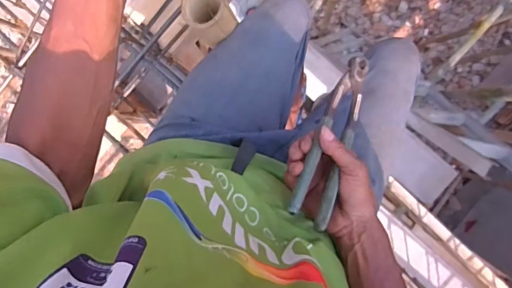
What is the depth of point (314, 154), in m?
0.455
